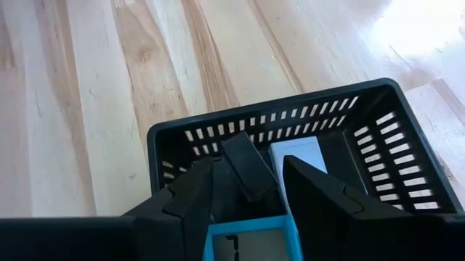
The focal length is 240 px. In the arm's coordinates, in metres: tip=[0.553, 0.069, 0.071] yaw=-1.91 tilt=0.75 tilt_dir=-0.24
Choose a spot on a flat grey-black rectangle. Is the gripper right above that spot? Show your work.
Flat grey-black rectangle: at (248, 168)
Going straight down, the gripper lands at: (254, 176)
Offset right in the picture ≈ -0.004 m
Offset up in the picture ≈ 0.004 m
Picture right, in the arm's axes = (cos(yaw), sin(yaw)) = (cos(-1.91), sin(-1.91)) = (-0.333, -0.943)
Picture up, in the arm's axes = (-sin(yaw), cos(yaw)) = (0.943, -0.333)
Move = offset right · picture right + offset up · picture up = -0.004 · (-0.333, -0.943) + 0.004 · (0.943, -0.333) = (0.005, 0.002) m
New position = tip + move = (0.553, 0.069) + (0.005, 0.002) = (0.558, 0.071) m
Length of the move = √(0.005² + 0.002²) = 0.005 m
Lined up (within 0.02 m)? 0.005 < 0.02, so yes
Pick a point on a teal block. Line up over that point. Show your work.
Teal block: at (250, 238)
Going straight down, the gripper lands at: (254, 176)
Offset right in the picture ≈ -0.004 m
Offset up in the picture ≈ -0.030 m
Picture right, in the arm's axes = (cos(yaw), sin(yaw)) = (cos(-1.91), sin(-1.91)) = (-0.333, -0.943)
Picture up, in the arm's axes = (-sin(yaw), cos(yaw)) = (0.943, -0.333)
Move = offset right · picture right + offset up · picture up = -0.004 · (-0.333, -0.943) + (-0.030) · (0.943, -0.333) = (-0.027, 0.014) m
New position = tip + move = (0.553, 0.069) + (-0.027, 0.014) = (0.526, 0.083) m
Length of the move = √((-0.027)² + 0.014²) = 0.030 m
Lined up before moving (within 0.02 m)? 0.030 ≥ 0.02, so no
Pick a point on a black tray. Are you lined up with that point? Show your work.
Black tray: at (378, 138)
Going straight down, the gripper lands at: (254, 176)
Offset right in the picture ≈ 0.084 m
Offset up in the picture ≈ 0.032 m
Picture right, in the arm's axes = (cos(yaw), sin(yaw)) = (cos(-1.91), sin(-1.91)) = (-0.333, -0.943)
Picture up, in the arm's axes = (-sin(yaw), cos(yaw)) = (0.943, -0.333)
Move = offset right · picture right + offset up · picture up = 0.084 · (-0.333, -0.943) + 0.032 · (0.943, -0.333) = (0.002, -0.090) m
New position = tip + move = (0.553, 0.069) + (0.002, -0.090) = (0.555, -0.021) m
Length of the move = √(0.002² + (-0.090)²) = 0.090 m
Lined up (within 0.02 m)? 0.090 ≥ 0.02, so no
